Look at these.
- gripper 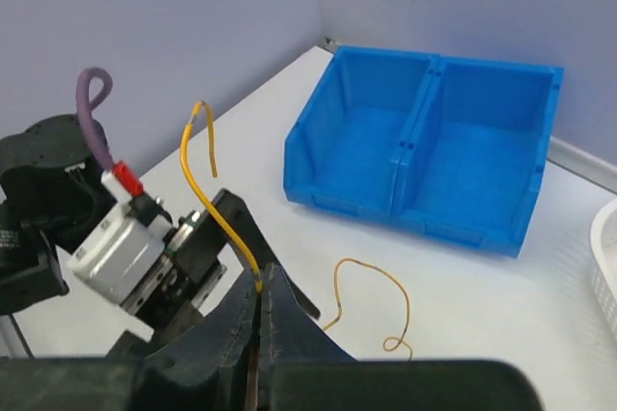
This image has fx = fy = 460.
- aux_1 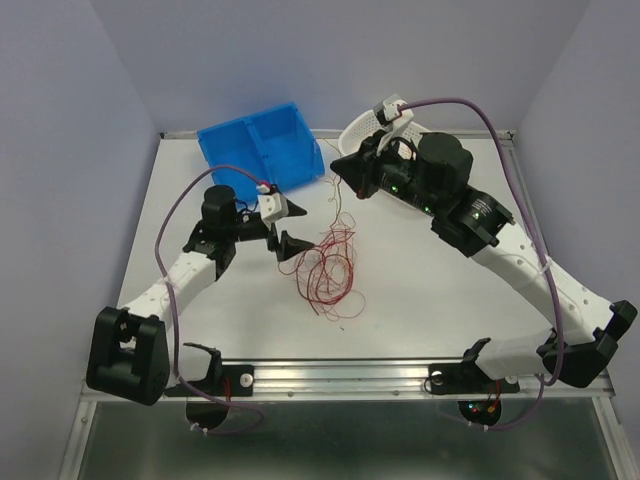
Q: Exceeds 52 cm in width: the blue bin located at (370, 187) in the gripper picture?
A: No
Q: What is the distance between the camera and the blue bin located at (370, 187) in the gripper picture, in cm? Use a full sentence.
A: As far as I can tell, the blue bin located at (370, 187) in the gripper picture is 65.9 cm from the camera.
